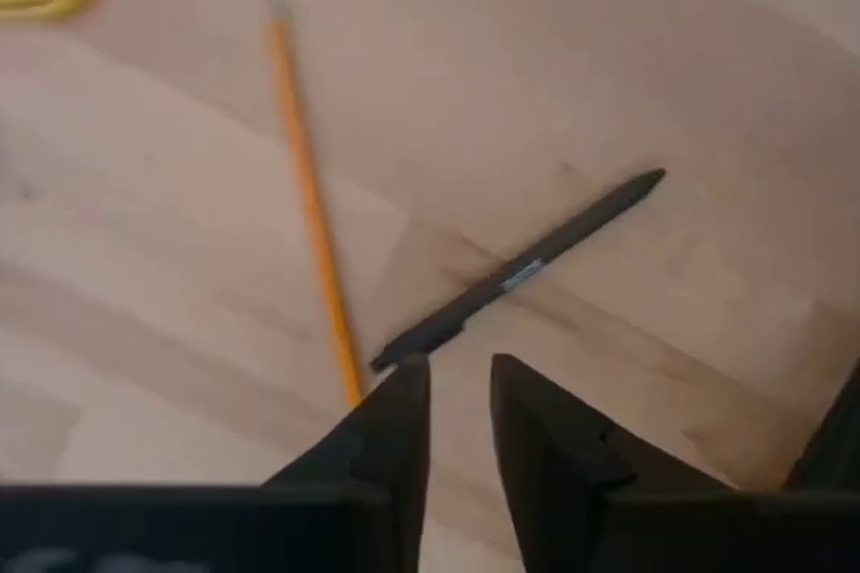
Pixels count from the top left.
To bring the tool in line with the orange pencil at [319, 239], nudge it left.
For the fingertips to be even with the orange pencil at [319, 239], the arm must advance 10.7 cm.
